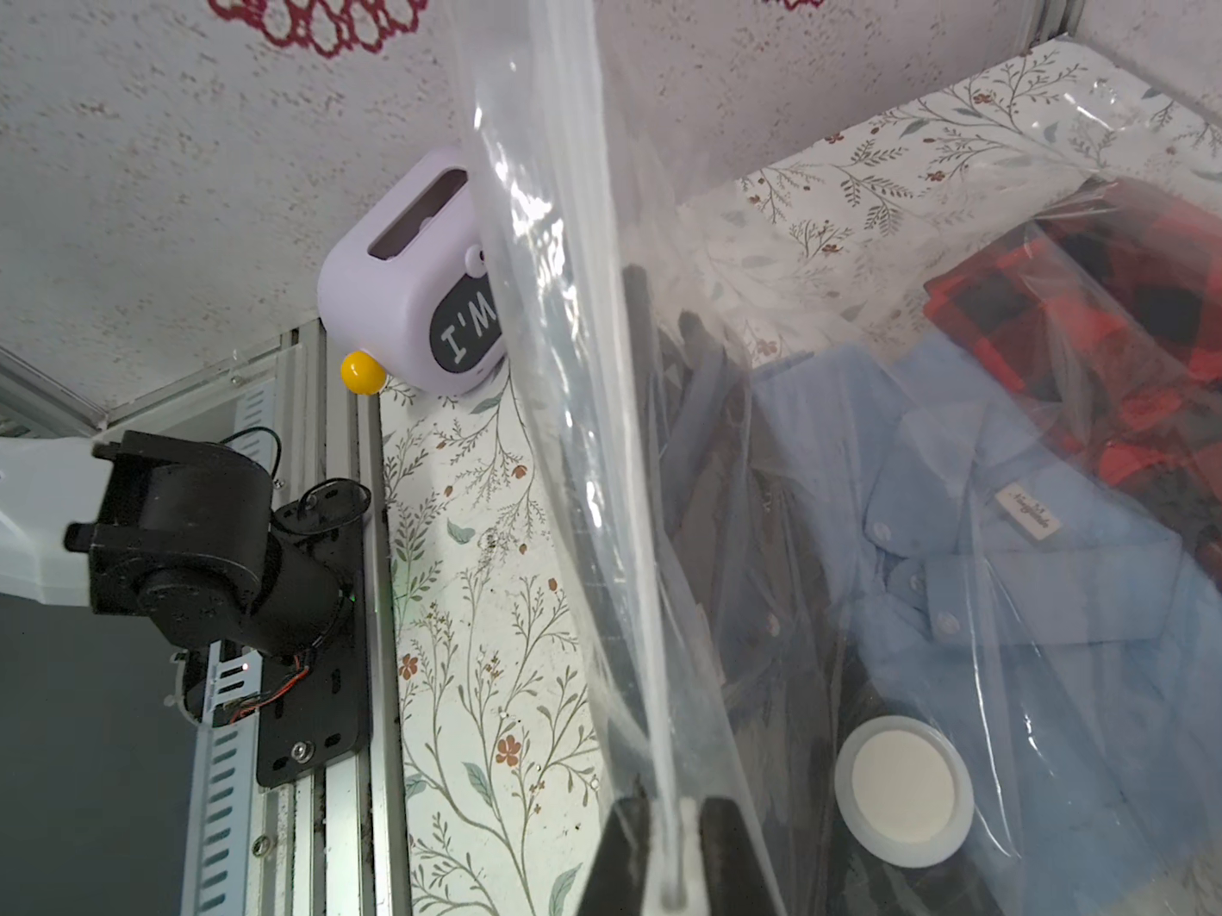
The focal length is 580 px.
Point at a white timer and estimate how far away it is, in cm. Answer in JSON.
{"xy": [408, 310], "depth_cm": 40.6}
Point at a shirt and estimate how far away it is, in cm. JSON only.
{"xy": [1218, 368], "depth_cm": 34.4}
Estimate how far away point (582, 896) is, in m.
0.074
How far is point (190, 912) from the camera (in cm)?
33.7
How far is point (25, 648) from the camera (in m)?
0.457
